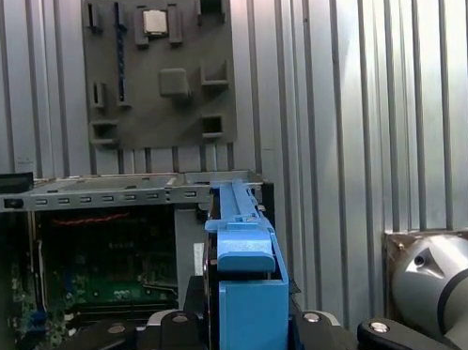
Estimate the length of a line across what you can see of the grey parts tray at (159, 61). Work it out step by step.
Real size ≈ 20.9 cm
Edge pixels: (86, 74), (232, 66)
Size in the image = sqrt((232 - 86)^2 + (74 - 66)^2) = 146 px
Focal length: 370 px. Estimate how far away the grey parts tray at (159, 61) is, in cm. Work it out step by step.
Depth = focal length * real size / size in the image = 370 * 20.9 / 146 = 53.0 cm
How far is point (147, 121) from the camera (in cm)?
53.4
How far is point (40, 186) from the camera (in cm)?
44.0
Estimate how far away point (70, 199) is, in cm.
36.8
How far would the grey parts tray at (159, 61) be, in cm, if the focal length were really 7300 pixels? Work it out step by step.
Depth = focal length * real size / size in the image = 7300 * 20.9 / 146 = 1045.0 cm
